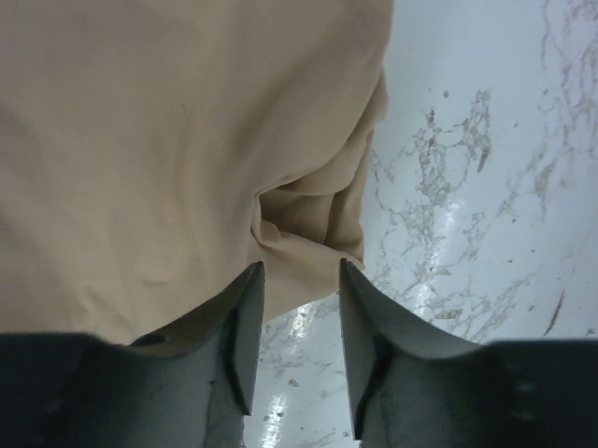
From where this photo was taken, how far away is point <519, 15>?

0.258 m

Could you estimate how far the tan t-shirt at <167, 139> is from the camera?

0.193 m

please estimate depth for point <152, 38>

0.178 m

